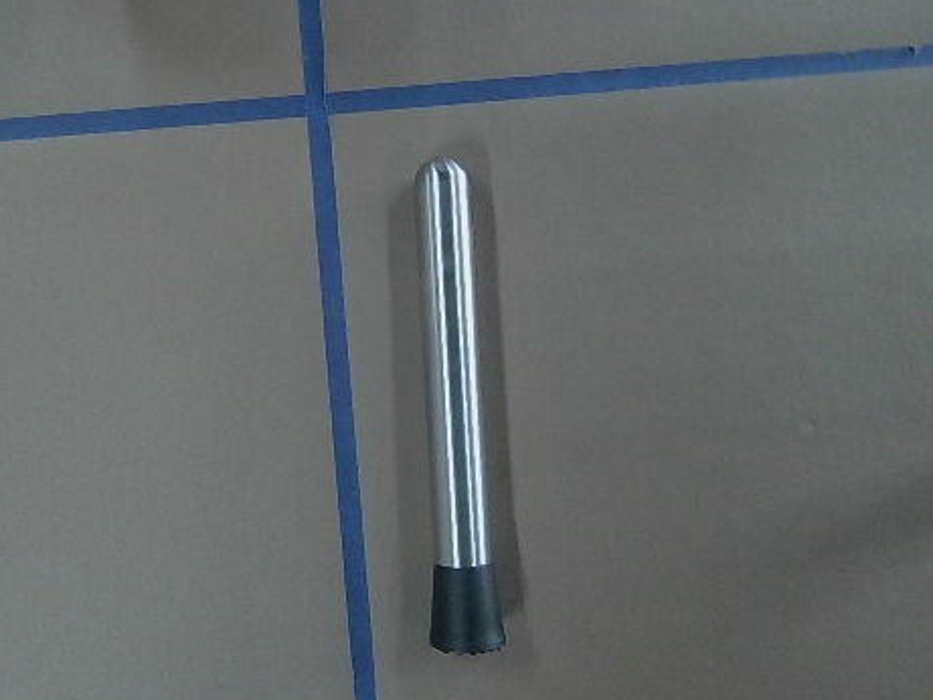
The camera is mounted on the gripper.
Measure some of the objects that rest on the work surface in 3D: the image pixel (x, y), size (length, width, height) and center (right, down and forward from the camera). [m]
- silver metal muddler: [466, 616]; [0.205, 0.027, 0.025]; [-0.006, 0.022, 0.405] m

